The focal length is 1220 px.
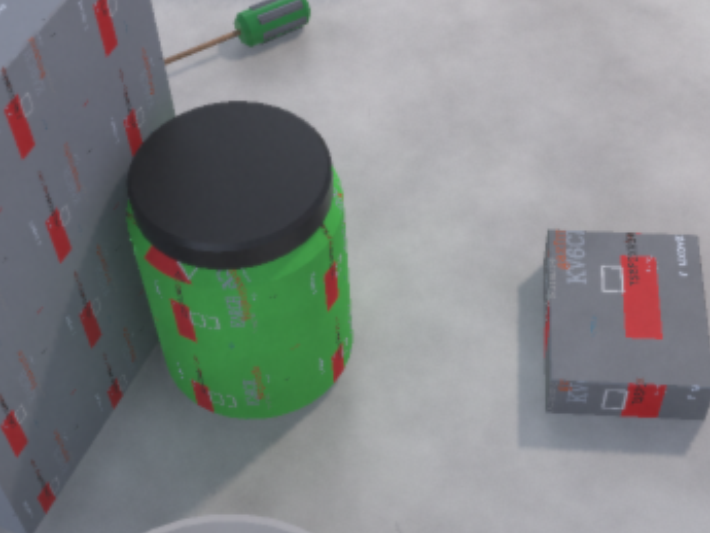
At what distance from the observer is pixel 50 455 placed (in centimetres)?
50.7

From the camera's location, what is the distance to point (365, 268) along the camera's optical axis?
0.598m

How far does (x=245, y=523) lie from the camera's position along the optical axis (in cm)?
45.2

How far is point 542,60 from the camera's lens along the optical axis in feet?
2.256

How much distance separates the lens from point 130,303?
535mm

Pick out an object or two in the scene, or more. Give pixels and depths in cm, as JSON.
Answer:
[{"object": "screwdriver", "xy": [262, 23], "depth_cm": 68.9}, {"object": "box", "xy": [626, 326], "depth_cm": 53.7}]

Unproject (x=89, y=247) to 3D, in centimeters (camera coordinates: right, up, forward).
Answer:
(-10.6, 0.7, 48.7)

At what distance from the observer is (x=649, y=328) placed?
1.759 ft

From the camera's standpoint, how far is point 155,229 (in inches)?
18.12

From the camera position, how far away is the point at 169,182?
474mm
